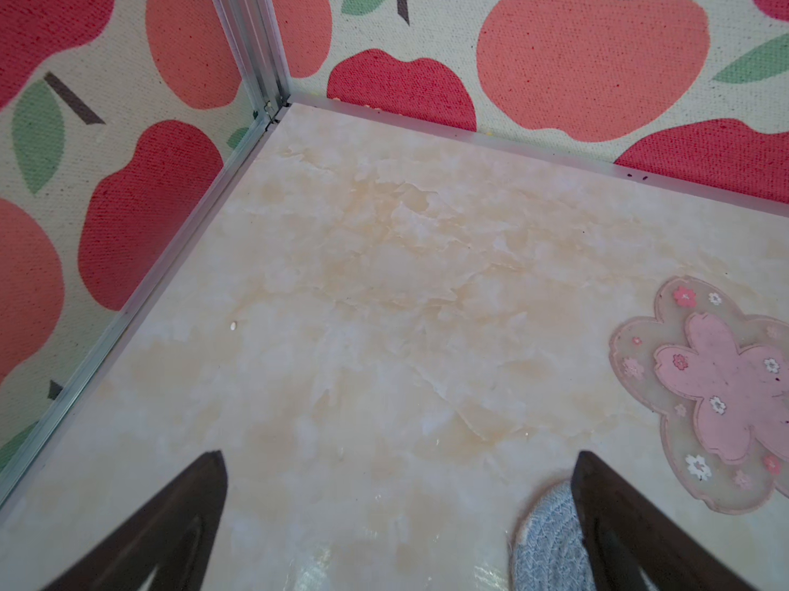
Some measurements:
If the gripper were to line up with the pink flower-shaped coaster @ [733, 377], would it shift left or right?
right
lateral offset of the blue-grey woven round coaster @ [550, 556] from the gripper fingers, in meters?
right by 0.09 m
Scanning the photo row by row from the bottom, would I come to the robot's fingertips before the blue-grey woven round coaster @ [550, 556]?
no
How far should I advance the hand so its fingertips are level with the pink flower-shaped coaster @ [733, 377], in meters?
approximately 0.13 m
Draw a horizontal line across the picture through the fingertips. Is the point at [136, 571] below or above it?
below
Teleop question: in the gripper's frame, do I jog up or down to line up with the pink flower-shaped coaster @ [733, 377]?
down
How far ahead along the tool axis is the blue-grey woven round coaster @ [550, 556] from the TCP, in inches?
approximately 2 in
